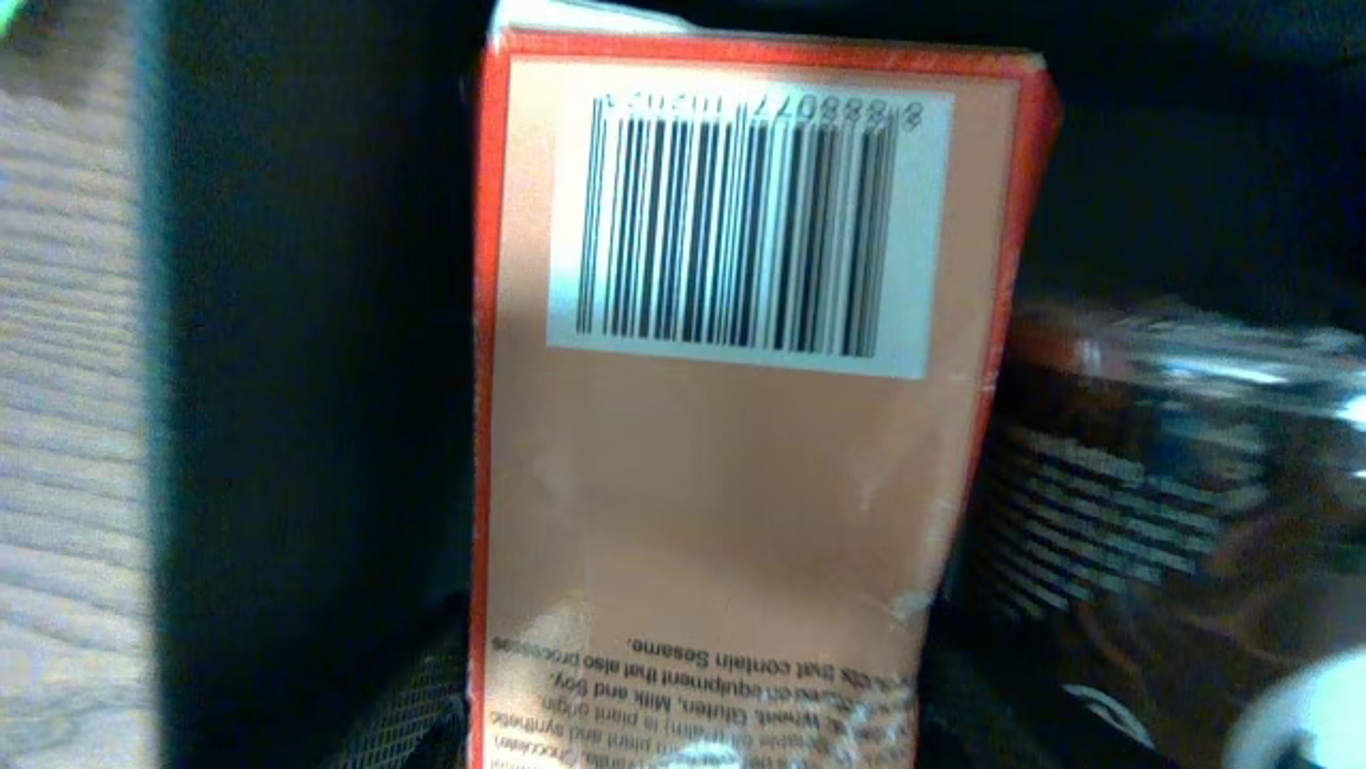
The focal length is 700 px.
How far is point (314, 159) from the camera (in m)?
0.121
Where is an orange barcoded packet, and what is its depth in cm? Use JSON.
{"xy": [756, 193], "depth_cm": 7.0}
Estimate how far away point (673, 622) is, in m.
0.078
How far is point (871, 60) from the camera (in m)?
0.066
